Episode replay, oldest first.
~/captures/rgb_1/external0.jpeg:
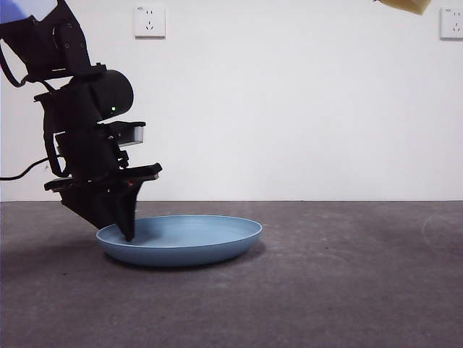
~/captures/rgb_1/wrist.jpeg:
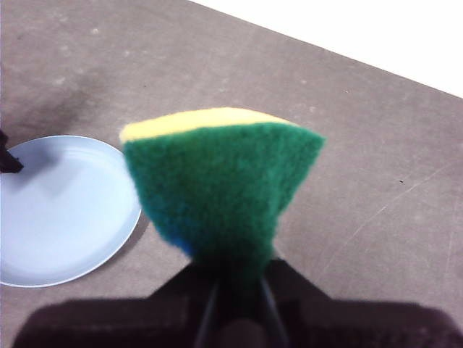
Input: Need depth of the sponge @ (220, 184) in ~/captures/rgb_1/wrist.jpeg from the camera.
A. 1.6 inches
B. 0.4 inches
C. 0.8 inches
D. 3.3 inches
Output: D
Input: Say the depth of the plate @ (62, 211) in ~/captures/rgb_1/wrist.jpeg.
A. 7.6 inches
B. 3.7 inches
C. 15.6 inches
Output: C
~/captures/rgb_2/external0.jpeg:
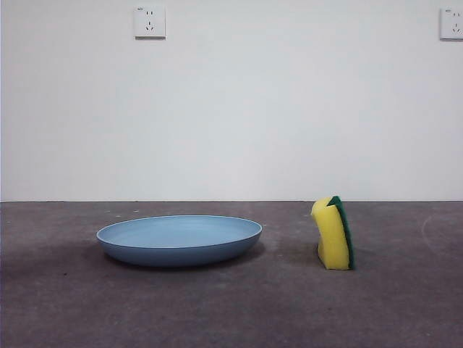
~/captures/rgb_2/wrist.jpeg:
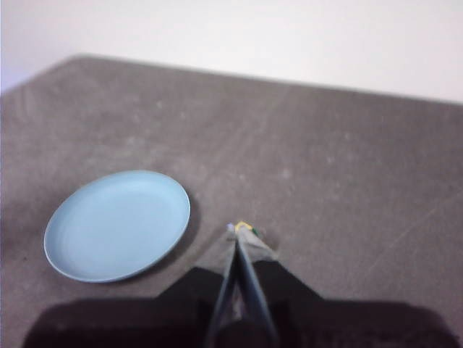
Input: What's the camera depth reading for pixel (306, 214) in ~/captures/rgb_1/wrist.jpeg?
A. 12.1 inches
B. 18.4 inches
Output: B
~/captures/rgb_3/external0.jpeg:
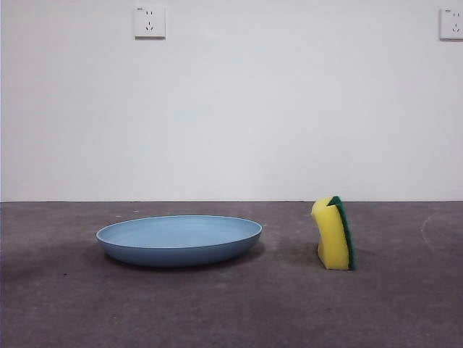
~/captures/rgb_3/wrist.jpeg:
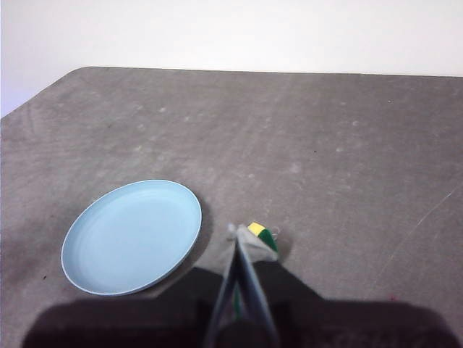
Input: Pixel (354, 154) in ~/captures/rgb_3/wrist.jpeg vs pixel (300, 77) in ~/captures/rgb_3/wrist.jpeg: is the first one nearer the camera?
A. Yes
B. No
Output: A
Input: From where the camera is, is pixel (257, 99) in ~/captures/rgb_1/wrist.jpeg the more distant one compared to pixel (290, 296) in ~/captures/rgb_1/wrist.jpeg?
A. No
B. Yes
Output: B
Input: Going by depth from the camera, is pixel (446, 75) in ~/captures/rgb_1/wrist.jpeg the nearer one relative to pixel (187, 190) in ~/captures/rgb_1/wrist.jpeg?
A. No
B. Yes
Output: A
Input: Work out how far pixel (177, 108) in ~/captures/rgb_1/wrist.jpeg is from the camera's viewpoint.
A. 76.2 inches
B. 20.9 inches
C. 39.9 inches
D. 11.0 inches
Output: B
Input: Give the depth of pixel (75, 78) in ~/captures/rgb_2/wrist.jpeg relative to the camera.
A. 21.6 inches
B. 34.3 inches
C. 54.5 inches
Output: B
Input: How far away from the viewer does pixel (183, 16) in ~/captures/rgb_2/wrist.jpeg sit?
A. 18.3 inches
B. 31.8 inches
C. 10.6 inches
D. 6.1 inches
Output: B
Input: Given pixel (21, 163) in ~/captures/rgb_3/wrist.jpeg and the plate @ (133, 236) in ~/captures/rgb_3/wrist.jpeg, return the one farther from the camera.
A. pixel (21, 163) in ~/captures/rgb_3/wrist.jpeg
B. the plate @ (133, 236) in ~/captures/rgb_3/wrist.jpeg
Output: A
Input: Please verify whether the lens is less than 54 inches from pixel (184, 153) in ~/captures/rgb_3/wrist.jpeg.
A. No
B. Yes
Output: B
